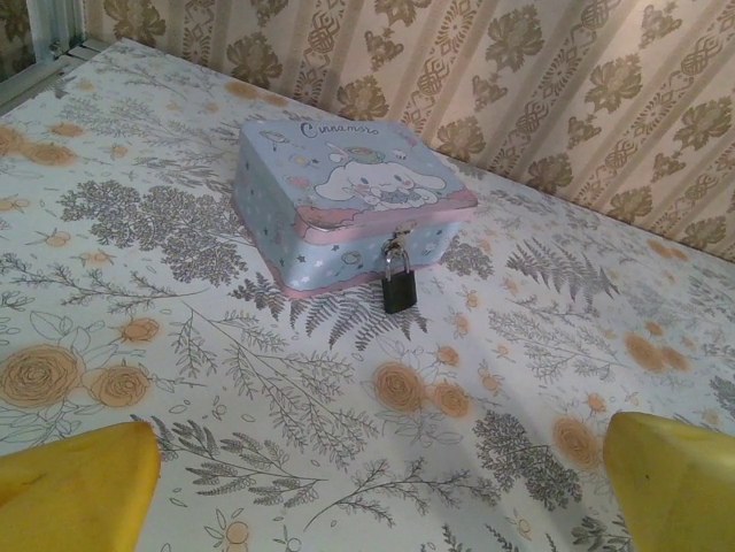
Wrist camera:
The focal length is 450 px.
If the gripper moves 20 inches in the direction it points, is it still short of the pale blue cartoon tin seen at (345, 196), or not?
No
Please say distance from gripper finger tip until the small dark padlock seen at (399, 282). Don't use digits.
Eleven inches
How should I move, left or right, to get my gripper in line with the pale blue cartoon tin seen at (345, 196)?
Left
